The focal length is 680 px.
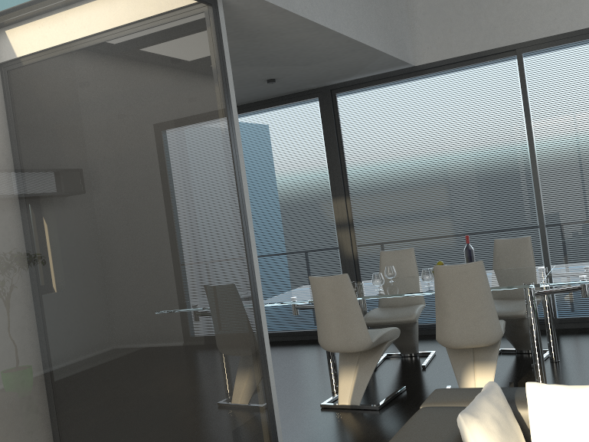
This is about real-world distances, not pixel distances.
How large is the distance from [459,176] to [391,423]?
304 cm

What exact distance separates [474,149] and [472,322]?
2.65 metres

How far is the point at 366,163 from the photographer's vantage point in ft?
23.2

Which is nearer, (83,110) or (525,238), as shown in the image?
(83,110)

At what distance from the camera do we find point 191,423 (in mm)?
3222

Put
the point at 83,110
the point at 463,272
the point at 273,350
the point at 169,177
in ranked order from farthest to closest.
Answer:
the point at 273,350 → the point at 463,272 → the point at 169,177 → the point at 83,110

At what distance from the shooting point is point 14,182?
2491 millimetres

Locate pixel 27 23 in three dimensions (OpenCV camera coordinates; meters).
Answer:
(-1.02, -0.76, 2.63)

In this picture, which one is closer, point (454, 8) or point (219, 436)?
point (219, 436)

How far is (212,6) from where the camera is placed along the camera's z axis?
3.80 m

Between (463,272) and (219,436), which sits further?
(463,272)

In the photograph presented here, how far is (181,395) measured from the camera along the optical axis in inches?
125

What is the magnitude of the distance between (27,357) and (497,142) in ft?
16.6

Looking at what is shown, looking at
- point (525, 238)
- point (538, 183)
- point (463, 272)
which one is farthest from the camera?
point (538, 183)

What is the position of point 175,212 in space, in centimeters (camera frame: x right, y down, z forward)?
(-57, -4, 330)

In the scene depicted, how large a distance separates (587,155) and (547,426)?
445 centimetres

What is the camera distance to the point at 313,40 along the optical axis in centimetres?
515

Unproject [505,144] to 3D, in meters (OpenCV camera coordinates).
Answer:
(2.02, -0.73, 6.42)

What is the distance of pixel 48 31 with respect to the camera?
2715mm

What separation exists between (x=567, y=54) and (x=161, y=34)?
4.19 meters

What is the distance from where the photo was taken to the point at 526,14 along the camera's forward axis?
6.21m

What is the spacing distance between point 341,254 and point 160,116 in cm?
423

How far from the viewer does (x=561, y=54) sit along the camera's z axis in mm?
6095
